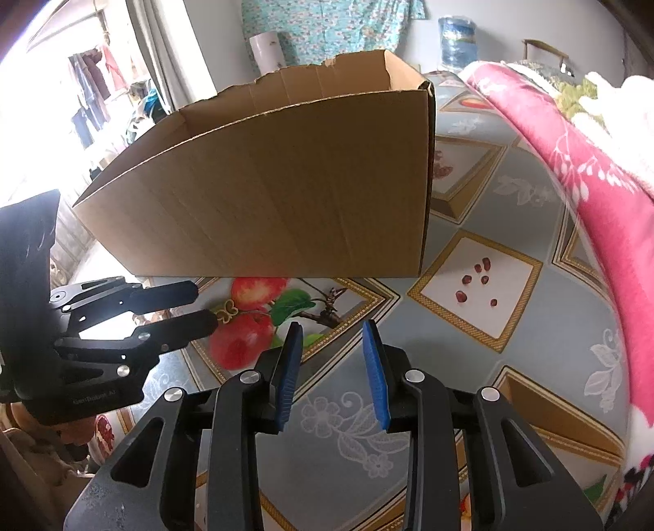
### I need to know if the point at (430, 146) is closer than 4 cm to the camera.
No

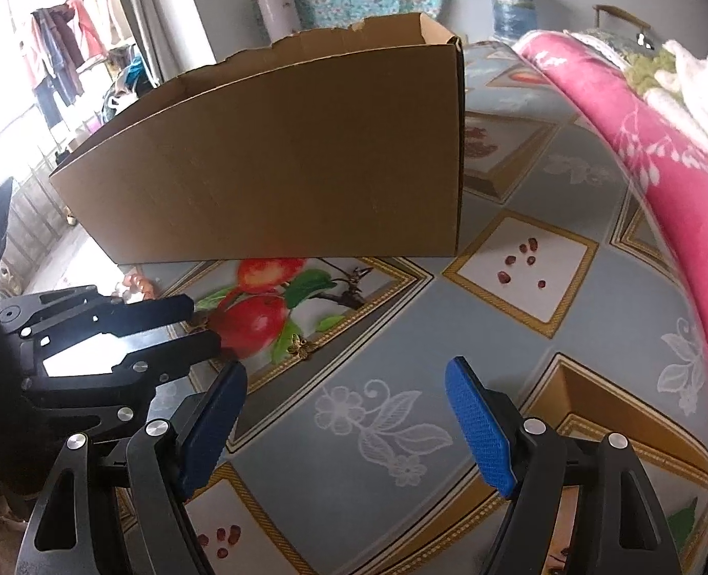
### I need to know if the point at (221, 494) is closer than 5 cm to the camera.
No

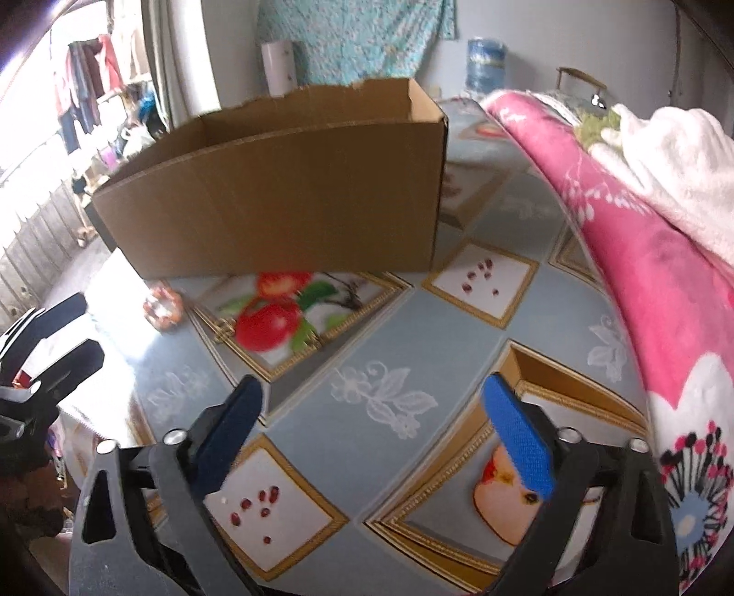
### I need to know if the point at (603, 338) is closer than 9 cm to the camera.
No

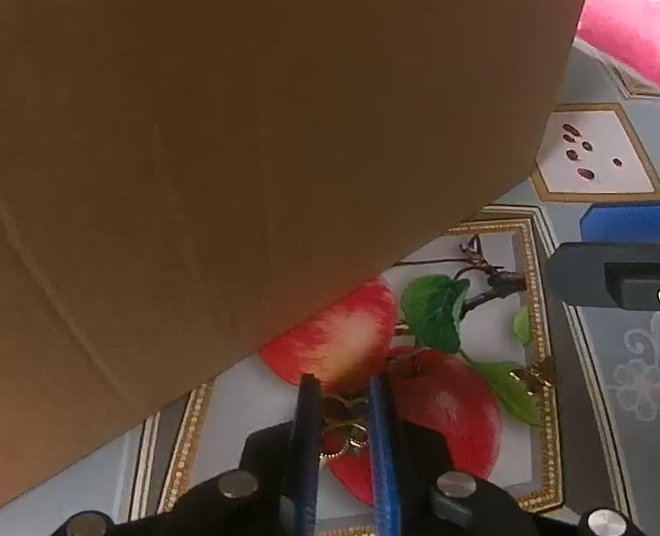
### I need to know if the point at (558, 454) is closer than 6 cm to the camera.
No

